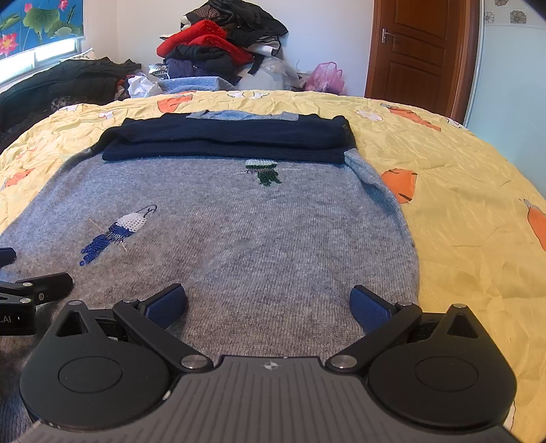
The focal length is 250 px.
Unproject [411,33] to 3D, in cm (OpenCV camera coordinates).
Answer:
(121.5, -169.0, 145.9)

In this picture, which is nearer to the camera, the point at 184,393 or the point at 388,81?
the point at 184,393

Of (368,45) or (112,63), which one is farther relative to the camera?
(368,45)

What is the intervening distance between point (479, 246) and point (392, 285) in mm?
124

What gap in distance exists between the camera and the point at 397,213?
0.19 metres

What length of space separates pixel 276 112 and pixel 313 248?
37.4 centimetres

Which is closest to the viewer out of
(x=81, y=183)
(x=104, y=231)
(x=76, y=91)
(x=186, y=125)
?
(x=104, y=231)

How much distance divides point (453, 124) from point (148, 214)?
0.74 m

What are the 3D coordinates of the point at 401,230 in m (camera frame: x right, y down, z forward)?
(0.101, 0.002, 0.178)

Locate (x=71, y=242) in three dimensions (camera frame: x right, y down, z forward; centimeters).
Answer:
(-17.2, 1.3, 17.1)

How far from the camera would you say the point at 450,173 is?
28.9 cm

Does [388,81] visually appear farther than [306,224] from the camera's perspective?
Yes

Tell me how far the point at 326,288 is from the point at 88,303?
0.507 ft

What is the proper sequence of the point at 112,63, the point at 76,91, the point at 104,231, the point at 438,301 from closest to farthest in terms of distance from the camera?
the point at 438,301, the point at 104,231, the point at 76,91, the point at 112,63

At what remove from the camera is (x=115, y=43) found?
6.156ft

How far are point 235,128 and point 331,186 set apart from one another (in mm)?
168

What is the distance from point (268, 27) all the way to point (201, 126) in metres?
2.01

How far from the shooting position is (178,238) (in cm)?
18.1

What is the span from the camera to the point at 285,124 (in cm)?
34.1

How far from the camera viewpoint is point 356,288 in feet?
0.42

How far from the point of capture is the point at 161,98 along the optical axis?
0.60 metres

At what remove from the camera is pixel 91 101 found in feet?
2.17

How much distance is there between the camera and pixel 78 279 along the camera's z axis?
0.14m
